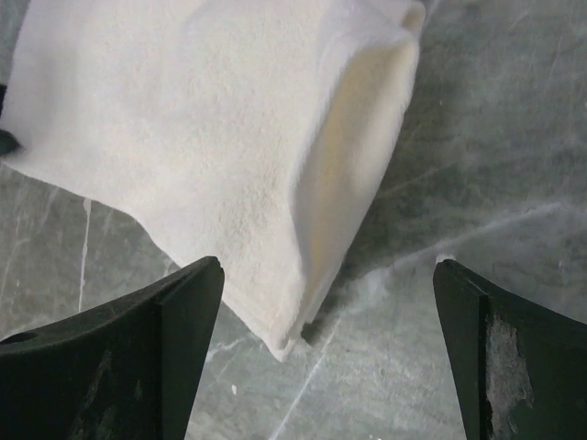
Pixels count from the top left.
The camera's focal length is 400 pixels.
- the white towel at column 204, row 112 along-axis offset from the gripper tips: 83 mm.
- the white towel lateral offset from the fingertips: 62 mm to the left.
